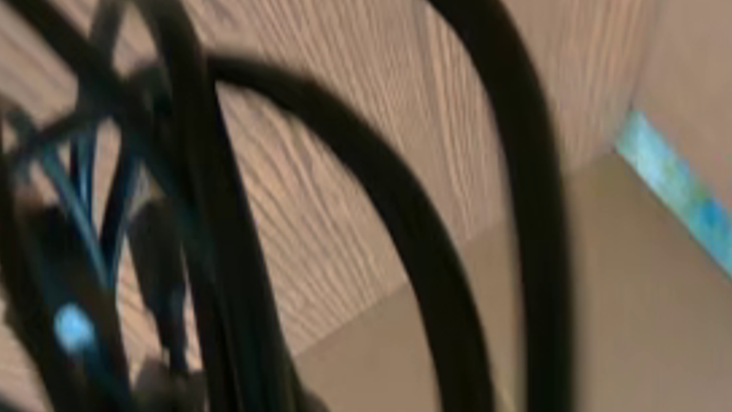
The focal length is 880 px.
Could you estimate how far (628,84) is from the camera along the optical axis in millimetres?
736

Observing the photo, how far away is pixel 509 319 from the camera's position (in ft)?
2.670

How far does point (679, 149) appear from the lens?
0.759 metres

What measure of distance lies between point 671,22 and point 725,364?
306 mm

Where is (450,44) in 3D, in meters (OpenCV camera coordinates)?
(0.044, -0.089, 0.506)

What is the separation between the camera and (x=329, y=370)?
2.708ft

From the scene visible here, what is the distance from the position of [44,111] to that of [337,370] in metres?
0.527

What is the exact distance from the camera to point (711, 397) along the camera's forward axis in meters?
0.776

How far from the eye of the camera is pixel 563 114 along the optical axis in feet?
2.301

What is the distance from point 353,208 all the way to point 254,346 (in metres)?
0.526

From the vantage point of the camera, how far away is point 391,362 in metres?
0.819

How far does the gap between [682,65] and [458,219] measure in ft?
0.666

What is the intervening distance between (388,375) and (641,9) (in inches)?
14.90

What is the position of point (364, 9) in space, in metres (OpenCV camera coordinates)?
(-0.003, -0.093, 0.426)

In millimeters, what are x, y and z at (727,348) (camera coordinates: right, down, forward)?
(298, 121, 787)

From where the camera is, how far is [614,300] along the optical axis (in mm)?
812

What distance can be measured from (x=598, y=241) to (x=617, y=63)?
20.3cm

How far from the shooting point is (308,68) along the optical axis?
438 mm
